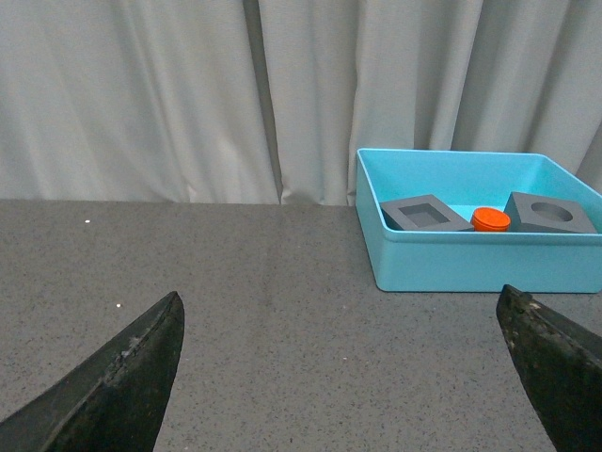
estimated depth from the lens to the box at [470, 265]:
45.2 centimetres
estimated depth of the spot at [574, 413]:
7.6 centimetres
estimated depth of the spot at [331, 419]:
34.3 centimetres
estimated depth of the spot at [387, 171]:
63.1 centimetres
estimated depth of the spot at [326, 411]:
34.8 centimetres
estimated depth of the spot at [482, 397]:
36.4 centimetres
